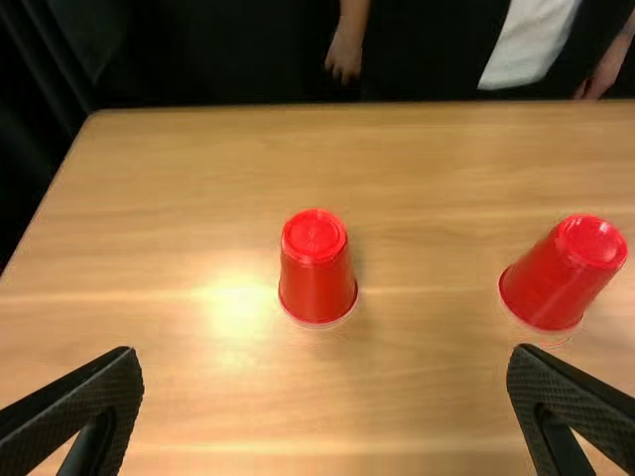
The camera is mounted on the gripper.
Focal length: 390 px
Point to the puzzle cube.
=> Not in view
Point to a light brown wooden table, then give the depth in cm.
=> (x=198, y=159), 58.9 centimetres
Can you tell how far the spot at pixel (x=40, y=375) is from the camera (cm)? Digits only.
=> 40.6
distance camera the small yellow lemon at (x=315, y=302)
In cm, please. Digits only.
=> Small yellow lemon not found
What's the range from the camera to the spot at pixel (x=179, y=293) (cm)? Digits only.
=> 45.9
